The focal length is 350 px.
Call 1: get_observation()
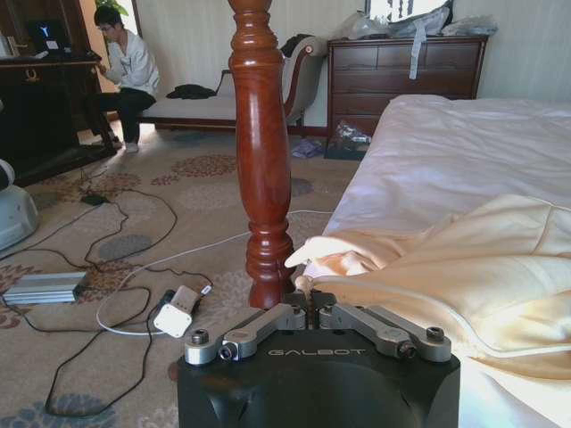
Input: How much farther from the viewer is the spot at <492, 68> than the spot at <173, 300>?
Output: 5.9 ft
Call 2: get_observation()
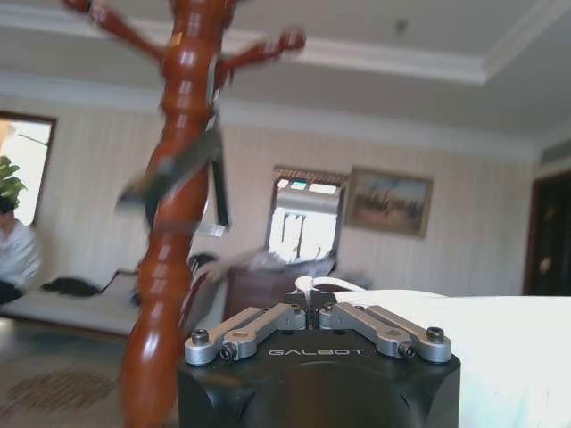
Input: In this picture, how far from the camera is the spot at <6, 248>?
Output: 9.2 ft
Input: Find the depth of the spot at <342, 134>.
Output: 11.6 ft
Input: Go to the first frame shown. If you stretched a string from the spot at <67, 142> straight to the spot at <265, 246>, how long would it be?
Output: 9.8 ft
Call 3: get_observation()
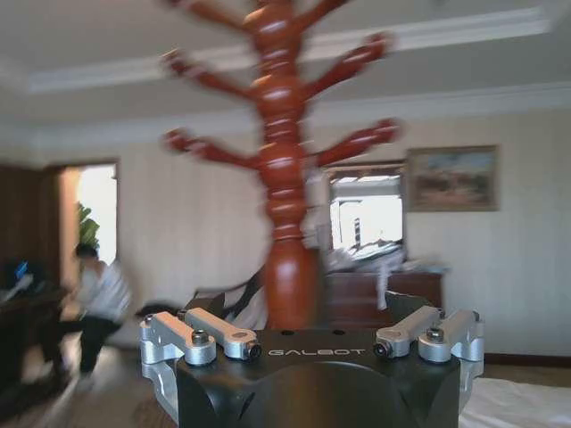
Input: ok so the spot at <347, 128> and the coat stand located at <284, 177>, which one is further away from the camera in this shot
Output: the spot at <347, 128>
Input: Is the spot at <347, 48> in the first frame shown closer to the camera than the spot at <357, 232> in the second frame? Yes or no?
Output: yes
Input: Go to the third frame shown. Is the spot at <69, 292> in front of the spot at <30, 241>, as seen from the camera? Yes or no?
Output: yes
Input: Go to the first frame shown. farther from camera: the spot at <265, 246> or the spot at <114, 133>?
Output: the spot at <114, 133>
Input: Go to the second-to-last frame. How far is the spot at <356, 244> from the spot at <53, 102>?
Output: 11.5 ft
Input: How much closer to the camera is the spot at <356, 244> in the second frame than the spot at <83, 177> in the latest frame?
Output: 2.2 ft
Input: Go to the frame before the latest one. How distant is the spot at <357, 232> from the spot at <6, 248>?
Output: 9.9 ft
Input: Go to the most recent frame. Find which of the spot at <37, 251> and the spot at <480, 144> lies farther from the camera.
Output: the spot at <37, 251>
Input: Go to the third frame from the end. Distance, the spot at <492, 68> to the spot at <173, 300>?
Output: 10.4 ft
